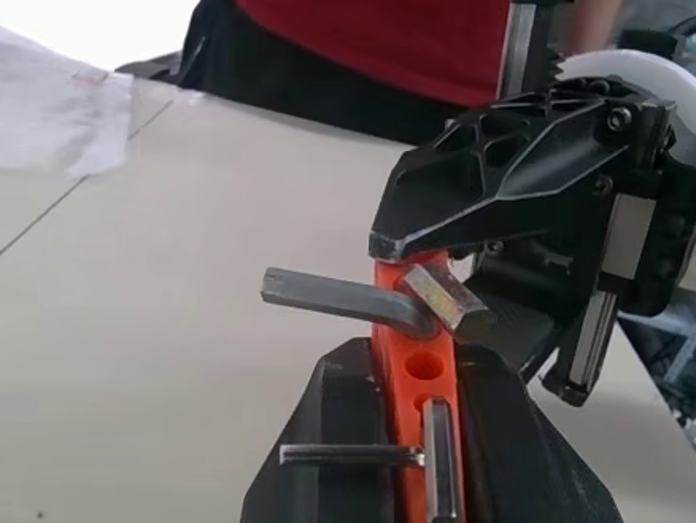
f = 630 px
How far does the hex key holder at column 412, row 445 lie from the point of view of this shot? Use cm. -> about 6.6 cm
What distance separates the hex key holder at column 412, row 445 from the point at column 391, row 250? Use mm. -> about 31 mm
